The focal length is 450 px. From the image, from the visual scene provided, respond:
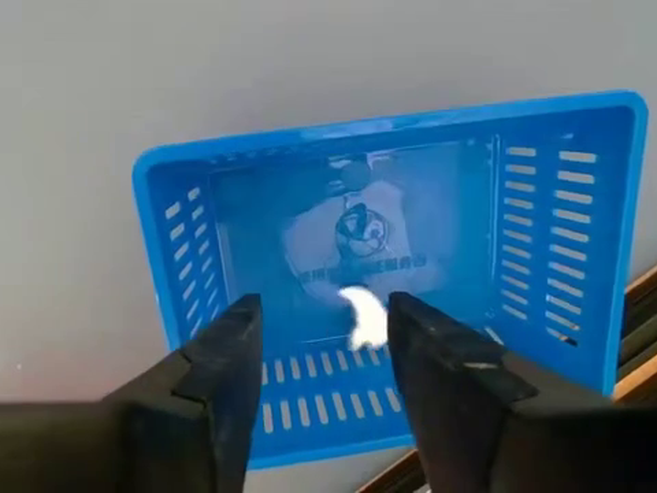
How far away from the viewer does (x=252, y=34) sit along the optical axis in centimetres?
16.5

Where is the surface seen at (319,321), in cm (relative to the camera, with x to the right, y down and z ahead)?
(-0.5, 3.4, 20.3)

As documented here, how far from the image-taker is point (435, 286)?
20.9 centimetres

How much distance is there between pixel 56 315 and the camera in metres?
0.178

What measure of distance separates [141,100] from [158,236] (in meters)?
0.070

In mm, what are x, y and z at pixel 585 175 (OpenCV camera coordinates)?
(87, -24, 161)

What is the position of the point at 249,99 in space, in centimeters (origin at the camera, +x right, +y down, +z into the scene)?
(-3.1, -5.7, 17.1)

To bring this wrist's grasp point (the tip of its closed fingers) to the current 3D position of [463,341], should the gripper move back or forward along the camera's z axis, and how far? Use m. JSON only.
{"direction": "back", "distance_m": 0.030}

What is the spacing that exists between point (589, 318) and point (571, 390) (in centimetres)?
12.1

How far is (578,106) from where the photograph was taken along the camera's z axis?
13.7 cm

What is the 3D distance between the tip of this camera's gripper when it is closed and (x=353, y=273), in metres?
0.091

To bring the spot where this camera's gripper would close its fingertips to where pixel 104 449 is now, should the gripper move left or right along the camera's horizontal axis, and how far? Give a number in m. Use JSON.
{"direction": "left", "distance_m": 0.016}

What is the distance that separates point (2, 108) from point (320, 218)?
130 millimetres

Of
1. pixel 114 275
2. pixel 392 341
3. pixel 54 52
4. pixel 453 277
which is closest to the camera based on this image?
pixel 392 341

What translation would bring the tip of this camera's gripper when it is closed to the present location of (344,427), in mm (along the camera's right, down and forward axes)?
(7, 48, 56)

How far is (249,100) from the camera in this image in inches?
6.73

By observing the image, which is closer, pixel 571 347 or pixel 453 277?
pixel 571 347

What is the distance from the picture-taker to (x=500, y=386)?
0.216ft

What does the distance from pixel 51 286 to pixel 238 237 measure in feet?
0.268

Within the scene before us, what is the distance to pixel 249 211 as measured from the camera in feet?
0.599

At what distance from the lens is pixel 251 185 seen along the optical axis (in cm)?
18.0

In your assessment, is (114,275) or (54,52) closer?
(54,52)

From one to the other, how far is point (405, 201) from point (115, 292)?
13.0cm

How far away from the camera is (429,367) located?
3.36 inches

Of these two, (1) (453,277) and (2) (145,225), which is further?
(1) (453,277)

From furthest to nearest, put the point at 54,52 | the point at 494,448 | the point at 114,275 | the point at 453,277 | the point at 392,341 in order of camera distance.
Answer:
the point at 453,277 > the point at 114,275 > the point at 54,52 > the point at 392,341 > the point at 494,448

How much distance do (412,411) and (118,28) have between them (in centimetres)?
16.0
